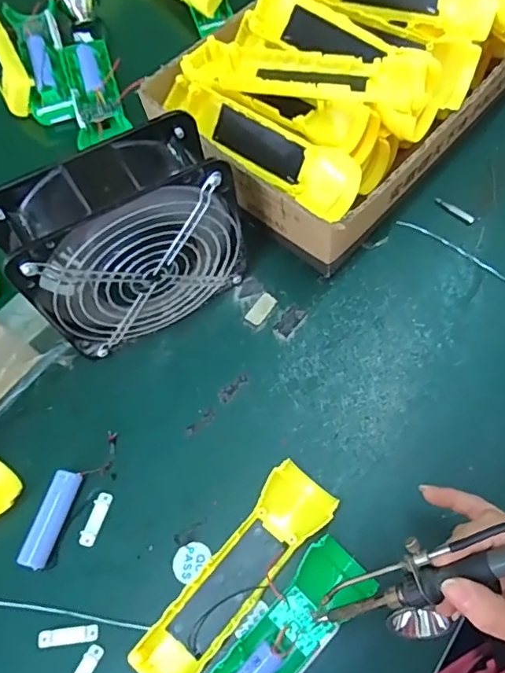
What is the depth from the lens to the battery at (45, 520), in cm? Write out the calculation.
Opposite edges: (71, 472), (28, 568)
Actual size parallel to the image plane ≈ 7.5 cm
Apparent size = √((71 − 28)² + (568 − 472)²) = 105 px
Focal length ≈ 530 px
Distance from the camera = focal length × actual size / apparent size = 530 × 7.5 / 105 = 37.9 cm
